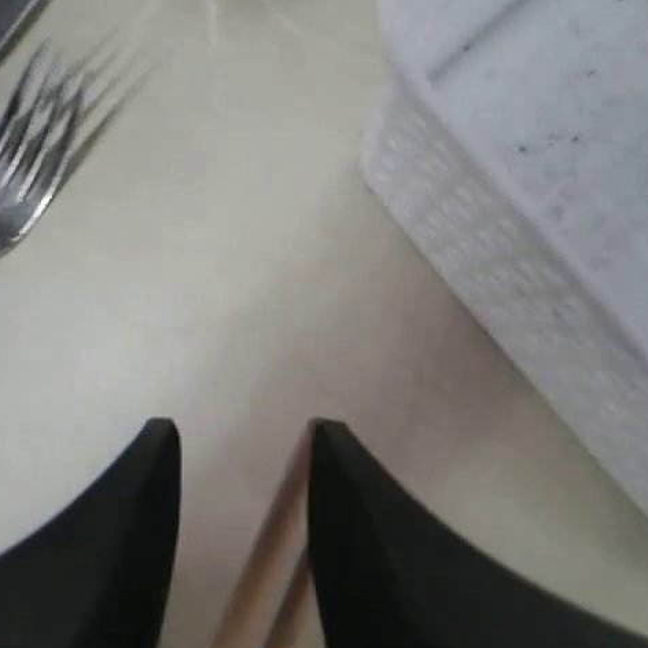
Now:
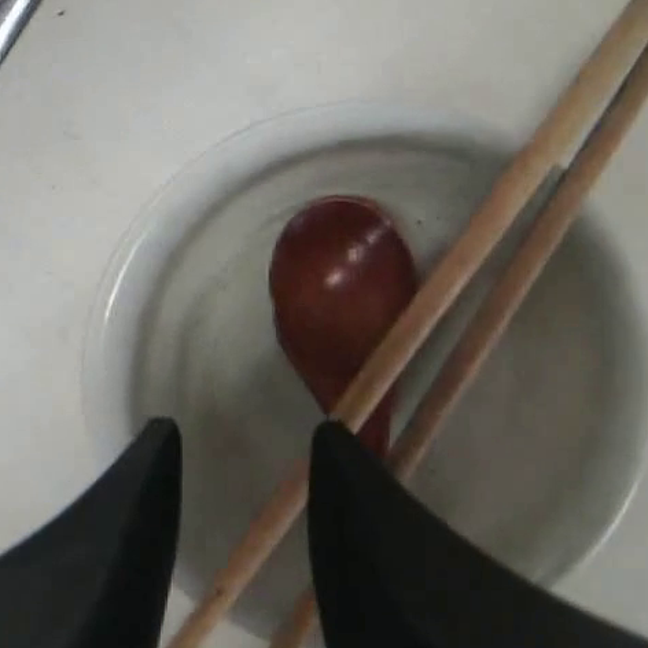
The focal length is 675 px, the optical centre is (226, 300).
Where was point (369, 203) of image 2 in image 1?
out of view
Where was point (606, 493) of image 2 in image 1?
out of view
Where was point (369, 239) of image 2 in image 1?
out of view
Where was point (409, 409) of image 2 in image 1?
out of view
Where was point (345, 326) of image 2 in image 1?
out of view
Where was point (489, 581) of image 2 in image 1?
on the gripper
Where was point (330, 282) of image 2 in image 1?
out of view
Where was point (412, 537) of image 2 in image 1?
on the gripper
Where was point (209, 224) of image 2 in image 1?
out of view
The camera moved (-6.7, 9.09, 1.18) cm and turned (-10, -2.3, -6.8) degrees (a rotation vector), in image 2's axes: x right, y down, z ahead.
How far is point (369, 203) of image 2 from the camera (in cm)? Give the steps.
Match in image 1: out of view, so can't triangulate
Depth by eye ~ 18.5 cm
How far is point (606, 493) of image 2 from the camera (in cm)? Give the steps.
Match in image 1: out of view, so can't triangulate
Depth by eye ~ 15.7 cm
